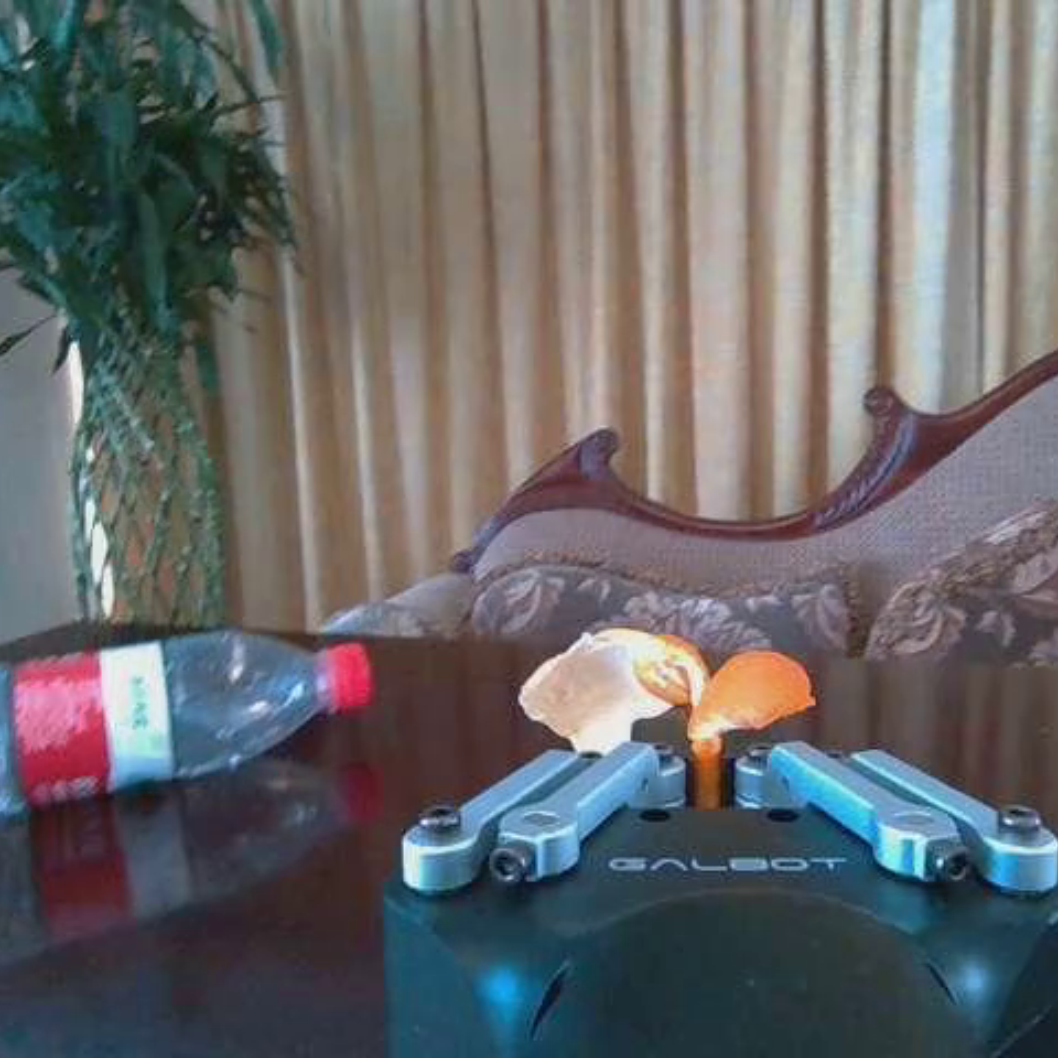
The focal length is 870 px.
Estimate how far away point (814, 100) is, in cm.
206.2
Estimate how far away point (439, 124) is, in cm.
227.5
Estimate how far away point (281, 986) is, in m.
0.263
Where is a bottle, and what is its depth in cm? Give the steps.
Position in the image: (80, 726)
Edges: (149, 644), (170, 777)
Size in the image = √((170 - 149)² + (777 - 644)²) = 135 px
Actual size ≈ 6.0 cm
Distance = focal length × actual size / size in the image = 870 × 6.0 / 135 = 38.7 cm
